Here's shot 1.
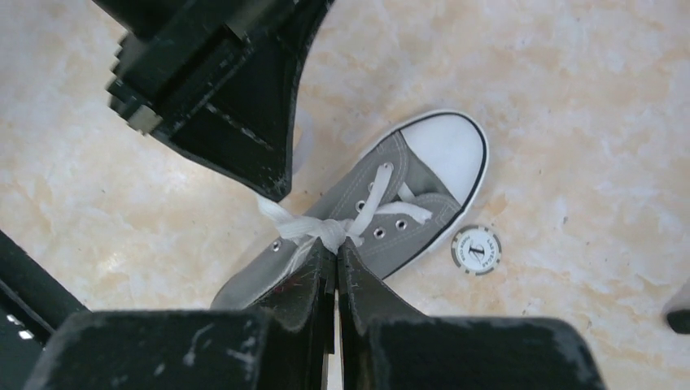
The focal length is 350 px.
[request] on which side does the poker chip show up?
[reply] right
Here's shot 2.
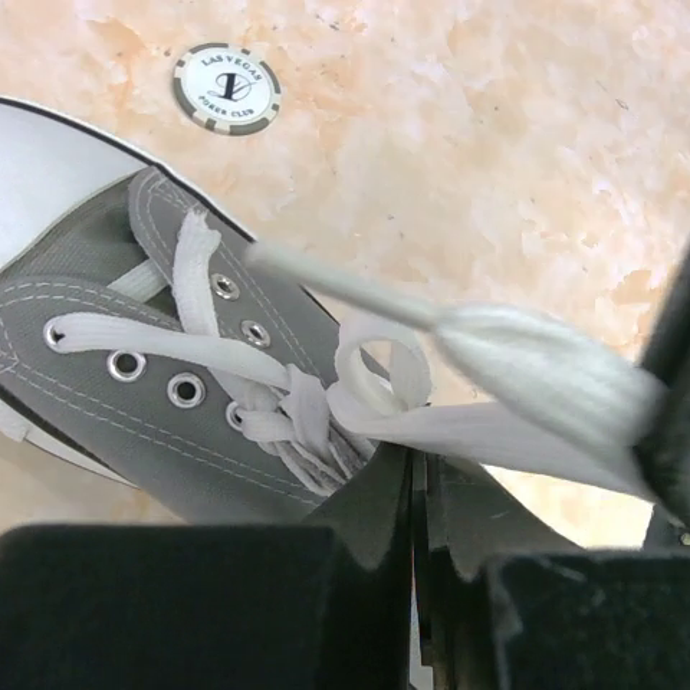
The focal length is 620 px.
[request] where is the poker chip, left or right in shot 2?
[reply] left
